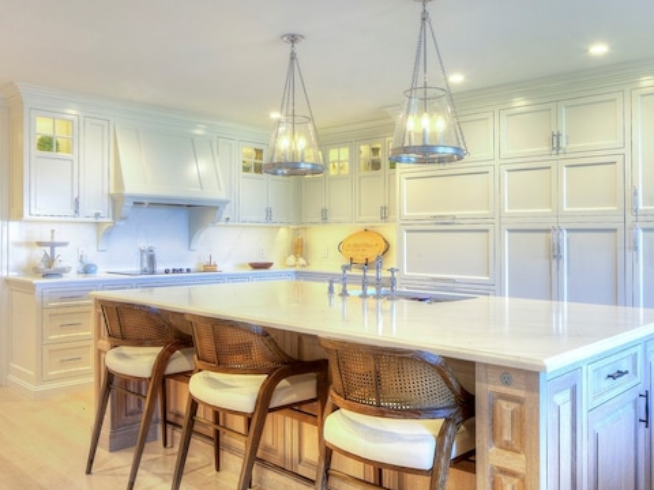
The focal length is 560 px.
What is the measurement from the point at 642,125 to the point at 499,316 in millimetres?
2275

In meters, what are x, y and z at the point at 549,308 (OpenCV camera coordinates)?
(1.00, 0.28, 2.49)

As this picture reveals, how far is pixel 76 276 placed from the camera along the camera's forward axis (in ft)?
15.5

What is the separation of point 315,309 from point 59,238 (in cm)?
339

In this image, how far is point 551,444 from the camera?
160cm

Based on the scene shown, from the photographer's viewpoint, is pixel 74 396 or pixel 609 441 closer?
pixel 609 441

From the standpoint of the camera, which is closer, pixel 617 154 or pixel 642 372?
pixel 642 372

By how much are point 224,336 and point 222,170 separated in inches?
148

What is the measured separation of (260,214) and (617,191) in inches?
143

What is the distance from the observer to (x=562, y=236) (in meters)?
4.01

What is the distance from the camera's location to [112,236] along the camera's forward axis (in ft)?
17.4

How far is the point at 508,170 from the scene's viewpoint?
169 inches

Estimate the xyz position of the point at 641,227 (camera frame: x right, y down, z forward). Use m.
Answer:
(2.09, -0.11, 3.68)

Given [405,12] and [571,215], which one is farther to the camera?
[571,215]

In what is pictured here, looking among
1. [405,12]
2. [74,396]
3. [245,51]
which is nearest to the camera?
[405,12]

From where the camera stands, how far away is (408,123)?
256 cm

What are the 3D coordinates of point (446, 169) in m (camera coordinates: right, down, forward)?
(0.99, -0.63, 4.65)

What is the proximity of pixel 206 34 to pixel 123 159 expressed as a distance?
212 cm

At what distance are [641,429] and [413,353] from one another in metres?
1.09

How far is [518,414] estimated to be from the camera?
1599mm

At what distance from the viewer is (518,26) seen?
10.2 ft

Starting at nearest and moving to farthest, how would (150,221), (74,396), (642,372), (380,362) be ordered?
(380,362) → (642,372) → (74,396) → (150,221)

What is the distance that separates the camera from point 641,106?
3.69 meters
